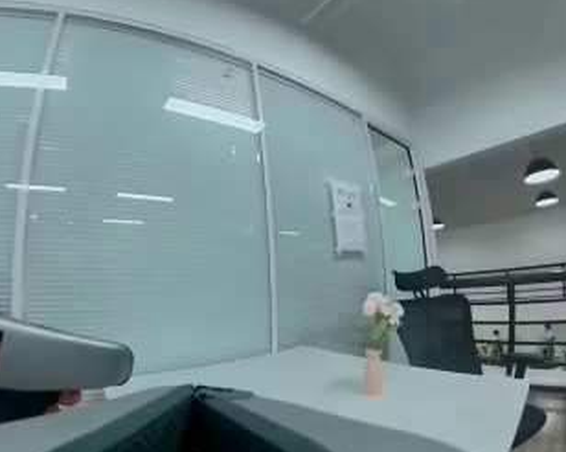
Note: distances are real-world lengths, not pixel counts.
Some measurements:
(1) Find the distance between pixel (328,103) and pixel (333,236). Tell me briefly.
Solution: About 3.4 feet.
(2) Is the separation between pixel (368,24) and the camera under 5.5 feet? Yes or no?
Solution: No
(3) Need to know the nearer one: pixel (333,236) or pixel (328,103). Answer in a sentence.
Solution: It's pixel (333,236).
(4) What depth does the camera see pixel (245,118) at? Answer in a sentence.
Solution: It's about 5.0 feet away.
(5) What depth would a depth sensor at the camera report for pixel (124,127)? Answer in a sentence.
Solution: That's 3.4 feet.
(6) Distance of pixel (265,236) from the lens? Tell me briefly.
Solution: About 4.7 feet from the camera.
(7) Are the camera and pixel (436,250) less than 4 feet apart? Yes or no?
Solution: No
